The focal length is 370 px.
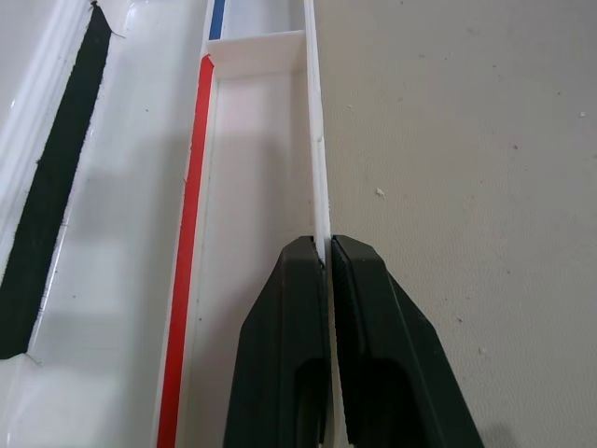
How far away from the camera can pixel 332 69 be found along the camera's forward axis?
0.129m

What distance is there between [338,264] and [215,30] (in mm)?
110

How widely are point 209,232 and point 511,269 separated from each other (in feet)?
0.290

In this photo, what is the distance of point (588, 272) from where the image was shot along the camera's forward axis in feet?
0.332

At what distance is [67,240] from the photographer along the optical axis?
112mm

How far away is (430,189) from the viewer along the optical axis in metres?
0.114

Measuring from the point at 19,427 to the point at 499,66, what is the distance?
0.186 meters

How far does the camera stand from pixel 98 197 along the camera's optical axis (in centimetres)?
11.9

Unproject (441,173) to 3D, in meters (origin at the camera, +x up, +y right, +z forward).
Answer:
(0.017, 0.046, 0.116)

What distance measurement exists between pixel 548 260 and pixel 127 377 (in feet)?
0.391

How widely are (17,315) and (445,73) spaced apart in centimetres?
15.3

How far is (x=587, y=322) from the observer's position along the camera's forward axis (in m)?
0.096

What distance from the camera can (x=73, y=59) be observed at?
0.122 metres

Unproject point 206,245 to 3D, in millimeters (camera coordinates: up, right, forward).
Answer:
(-6, -27, 111)

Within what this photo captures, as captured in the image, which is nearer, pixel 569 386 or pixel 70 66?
pixel 569 386

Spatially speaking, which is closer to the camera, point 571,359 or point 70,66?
point 571,359

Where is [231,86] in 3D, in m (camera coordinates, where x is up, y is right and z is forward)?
(0.053, -0.025, 0.139)

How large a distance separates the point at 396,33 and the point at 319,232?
91mm

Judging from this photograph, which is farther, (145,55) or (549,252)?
(145,55)

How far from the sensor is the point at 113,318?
10.3 cm

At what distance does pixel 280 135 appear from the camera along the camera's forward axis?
5.04 inches
